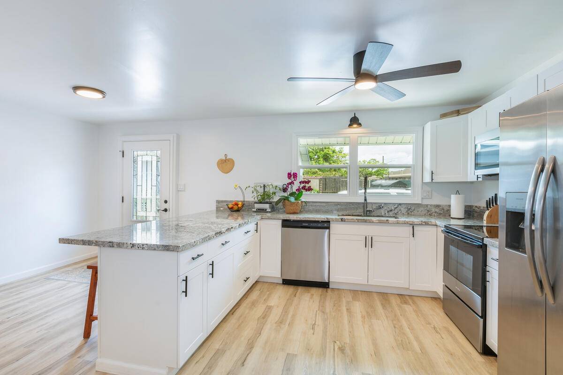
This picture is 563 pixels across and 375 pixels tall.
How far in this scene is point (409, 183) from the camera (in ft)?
11.7

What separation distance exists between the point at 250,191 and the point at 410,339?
108 inches

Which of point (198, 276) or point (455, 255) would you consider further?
point (455, 255)

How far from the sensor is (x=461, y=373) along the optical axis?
1.72 metres

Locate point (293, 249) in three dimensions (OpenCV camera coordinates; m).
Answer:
(0.16, 0.77, 3.19)

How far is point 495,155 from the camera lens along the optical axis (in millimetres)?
2277

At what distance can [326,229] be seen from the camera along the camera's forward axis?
309cm

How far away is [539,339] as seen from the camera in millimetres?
1201

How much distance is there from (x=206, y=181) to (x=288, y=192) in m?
1.40

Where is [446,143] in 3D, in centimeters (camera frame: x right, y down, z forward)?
(197, -53, 304)

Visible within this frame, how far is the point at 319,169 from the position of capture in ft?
12.6

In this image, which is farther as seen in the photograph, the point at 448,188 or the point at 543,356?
the point at 448,188

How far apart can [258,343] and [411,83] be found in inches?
113

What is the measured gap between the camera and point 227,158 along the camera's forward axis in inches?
160

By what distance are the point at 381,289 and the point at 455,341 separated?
3.39 feet

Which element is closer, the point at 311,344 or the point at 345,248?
the point at 311,344

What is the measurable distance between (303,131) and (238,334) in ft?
9.03

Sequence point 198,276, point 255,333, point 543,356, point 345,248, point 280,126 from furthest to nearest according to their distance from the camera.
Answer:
point 280,126
point 345,248
point 255,333
point 198,276
point 543,356

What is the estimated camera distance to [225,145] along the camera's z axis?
4102mm

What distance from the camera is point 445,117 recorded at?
10.3ft

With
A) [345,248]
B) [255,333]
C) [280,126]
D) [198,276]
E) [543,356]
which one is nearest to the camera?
[543,356]

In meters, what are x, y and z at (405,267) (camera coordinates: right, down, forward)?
(1.43, 0.93, 2.95)

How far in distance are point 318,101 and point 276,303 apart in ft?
7.99
